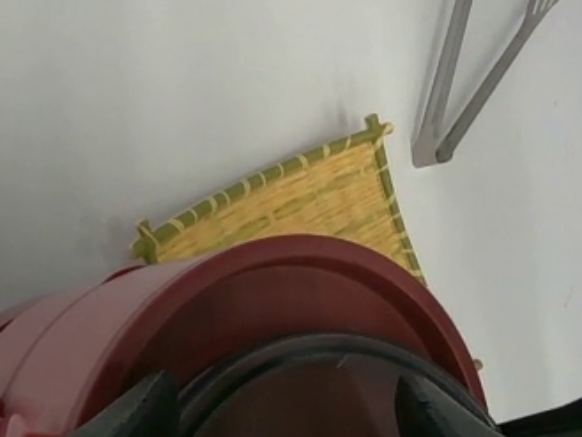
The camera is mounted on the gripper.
Is the surface at 96,425 out past 0.2 metres from the camera? Return JSON.
Answer:
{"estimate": false}
Is the surface at 80,322 out past 0.1 metres from the camera? Return JSON.
Answer:
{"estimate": true}
Is the surface at 52,30 out past 0.29 metres from the camera? Return JSON.
Answer:
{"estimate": true}
Is the surface at 427,356 out past 0.5 metres from the camera? Return JSON.
Answer:
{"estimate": false}
Is the surface at 73,421 out past 0.3 metres from the camera? Return JSON.
Answer:
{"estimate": false}
Is the surface at 402,16 out past 1.2 metres from the camera? Return JSON.
Answer:
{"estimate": false}
